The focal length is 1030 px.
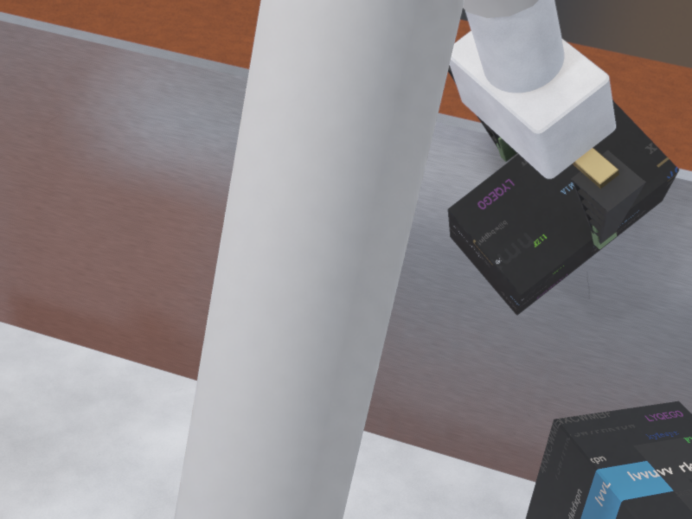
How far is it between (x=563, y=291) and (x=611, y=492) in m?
0.461

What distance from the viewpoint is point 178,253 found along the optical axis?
0.938m

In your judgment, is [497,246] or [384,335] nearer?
[384,335]

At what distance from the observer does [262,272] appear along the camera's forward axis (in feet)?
0.928

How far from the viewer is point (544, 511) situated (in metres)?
0.435

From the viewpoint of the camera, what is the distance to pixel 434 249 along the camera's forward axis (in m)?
0.858

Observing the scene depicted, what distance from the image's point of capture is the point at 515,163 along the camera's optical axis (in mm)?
705

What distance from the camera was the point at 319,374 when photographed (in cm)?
29.1

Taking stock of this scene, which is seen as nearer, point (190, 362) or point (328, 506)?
point (328, 506)

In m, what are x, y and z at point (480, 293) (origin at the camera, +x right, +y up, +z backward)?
(0.113, -0.029, -0.863)

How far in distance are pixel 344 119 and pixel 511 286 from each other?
1.444ft

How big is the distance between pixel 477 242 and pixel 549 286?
7.5 cm

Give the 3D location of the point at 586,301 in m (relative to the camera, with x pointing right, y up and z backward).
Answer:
(0.197, -0.034, -0.837)

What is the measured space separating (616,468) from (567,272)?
342mm

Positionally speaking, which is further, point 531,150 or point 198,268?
point 198,268

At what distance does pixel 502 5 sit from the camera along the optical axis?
0.518 meters

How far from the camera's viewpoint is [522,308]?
2.395 ft
